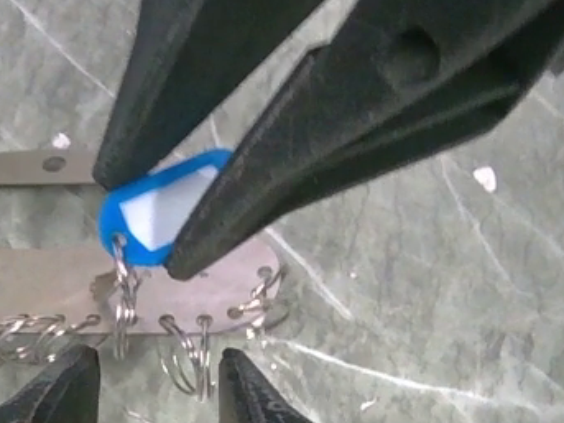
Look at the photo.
Report the depth value at the point at x=69, y=124. Use mm. 257 millimeters from the camera.
How far into the scene is the blue key, counting from the camera (mm)? About 162 millimeters from the camera.
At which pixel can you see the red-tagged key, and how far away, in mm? No red-tagged key in view, so I can't say.
How far does the camera sit from the point at x=429, y=353 (mm)? I'd say 246 millimeters.
